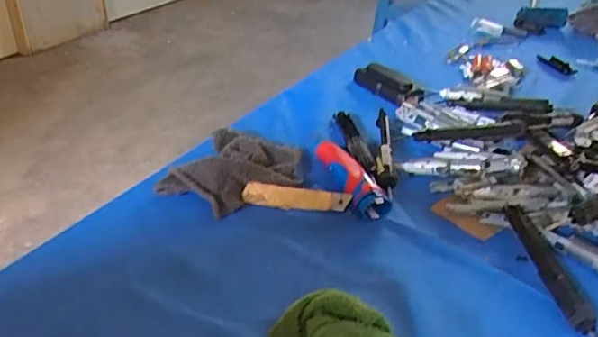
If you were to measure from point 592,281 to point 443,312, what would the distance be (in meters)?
0.141

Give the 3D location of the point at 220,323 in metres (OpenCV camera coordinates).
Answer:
(-0.062, 0.122, 0.427)

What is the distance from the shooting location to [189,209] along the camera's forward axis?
21.73 inches

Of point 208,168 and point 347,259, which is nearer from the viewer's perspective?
point 347,259

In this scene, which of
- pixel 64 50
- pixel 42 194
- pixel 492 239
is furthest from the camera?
pixel 64 50

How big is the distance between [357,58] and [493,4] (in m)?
0.463

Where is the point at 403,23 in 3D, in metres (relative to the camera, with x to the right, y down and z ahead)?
(0.195, -0.268, 1.008)

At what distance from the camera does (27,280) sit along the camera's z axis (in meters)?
0.470

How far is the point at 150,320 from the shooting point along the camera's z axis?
0.434m

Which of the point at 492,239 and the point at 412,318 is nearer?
the point at 412,318

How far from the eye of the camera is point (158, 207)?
55.4 centimetres

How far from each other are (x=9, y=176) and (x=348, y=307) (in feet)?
4.982

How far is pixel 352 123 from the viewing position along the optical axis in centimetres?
69.0

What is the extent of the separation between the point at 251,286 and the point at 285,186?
130 mm

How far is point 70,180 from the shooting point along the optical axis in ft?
5.582

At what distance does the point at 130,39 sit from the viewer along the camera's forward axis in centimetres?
260.3

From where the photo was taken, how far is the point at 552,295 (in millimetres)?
450

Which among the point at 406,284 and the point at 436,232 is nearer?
the point at 406,284

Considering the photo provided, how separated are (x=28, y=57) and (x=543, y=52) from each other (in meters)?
2.083

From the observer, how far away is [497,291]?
471 mm

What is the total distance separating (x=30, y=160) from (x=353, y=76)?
1.291 metres

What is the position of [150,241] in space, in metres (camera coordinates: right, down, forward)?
(-0.139, 0.069, 0.512)

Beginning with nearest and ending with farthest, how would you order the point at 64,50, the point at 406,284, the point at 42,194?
the point at 406,284 < the point at 42,194 < the point at 64,50
